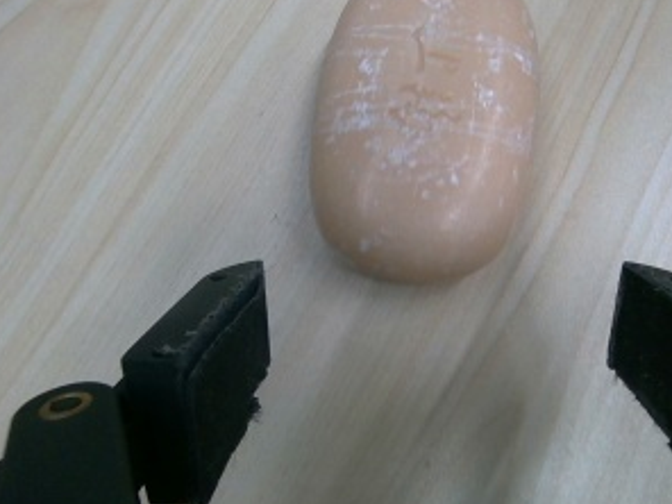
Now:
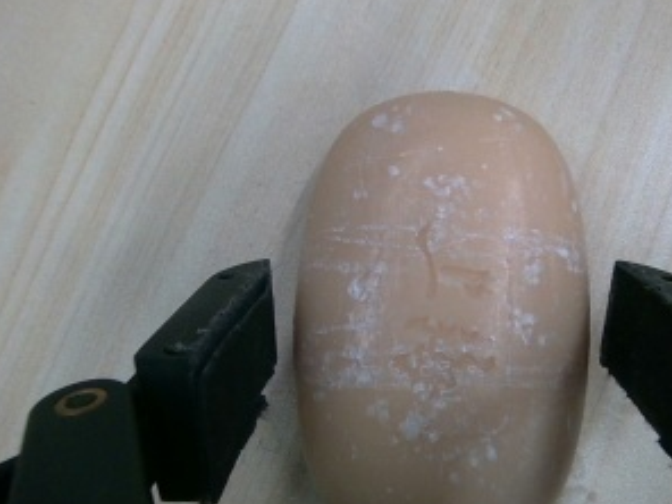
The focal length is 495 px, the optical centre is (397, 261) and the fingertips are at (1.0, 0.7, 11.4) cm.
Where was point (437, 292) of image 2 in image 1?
[424, 69]
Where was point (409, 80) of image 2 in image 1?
out of view
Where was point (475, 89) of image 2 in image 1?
out of view
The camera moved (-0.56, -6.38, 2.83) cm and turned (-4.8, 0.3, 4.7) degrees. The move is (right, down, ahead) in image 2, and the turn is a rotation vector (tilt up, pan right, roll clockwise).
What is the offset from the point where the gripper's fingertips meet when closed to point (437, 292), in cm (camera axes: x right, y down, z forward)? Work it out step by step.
In image 1: (424, 69)
Lens distortion: small
Without the rotation = (424, 69) rotated by (4.8, -0.3, -4.7) degrees = (404, 18)
Parallax in y = 18 - 292 = -274 px
Pixels from centre = 18 - 261 = -243 px
Depth = (focal length * move down - pixels from centre * move ahead) / parallax = (495 * (-6.38) - (-243) * 2.83) / (-274) = (-3158.1 - (-687.69)) / (-274) = -2470.41 / (-274) = 9.0 cm
Right of the camera = (x - centre x) * depth / focal length = (437 - 397) * 9.0 / 495 = 0.7 cm
Down from the camera = (y - centre y) * depth / focal length = (292 - 261) * 9.0 / 495 = 0.6 cm
From the fingertips = (right, down, depth) - fingertips = (0.7, 0.6, 9.0) - (1.0, 0.7, 11.4) = (-0.3, -0.1, -2.4) cm
Between the fingers? yes
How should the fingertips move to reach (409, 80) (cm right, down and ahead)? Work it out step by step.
In image 1: out of view, so can't triangulate
Estimated depth ~ 12.3 cm
Right of the camera = (x - centre x) * depth / focal length = (409 - 397) * 12.3 / 495 = 0.3 cm
Down from the camera = (y - centre y) * depth / focal length = (80 - 261) * 12.3 / 495 = -4.5 cm
From the fingertips = (right, down, depth) - fingertips = (0.3, -4.5, 12.3) - (1.0, 0.7, 11.4) = (-0.7, -5.2, 0.9) cm
Between the fingers? no
